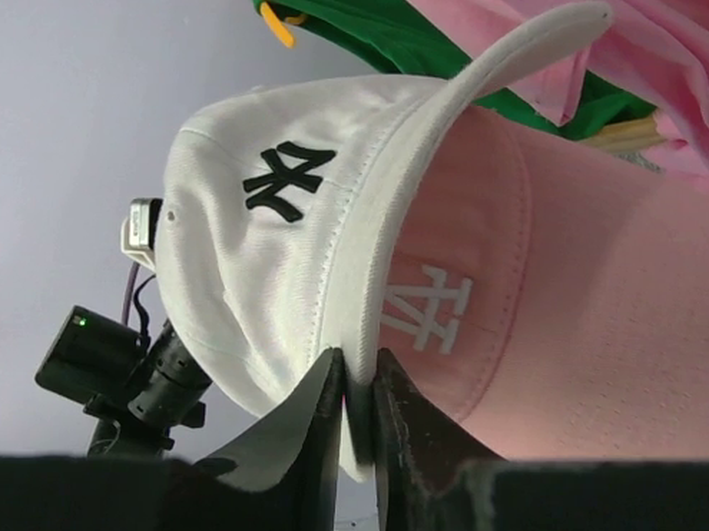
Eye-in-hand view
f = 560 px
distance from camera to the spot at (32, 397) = 34 in
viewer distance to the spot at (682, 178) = 23 in
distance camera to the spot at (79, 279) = 33 in
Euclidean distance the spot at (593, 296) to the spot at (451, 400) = 2 in
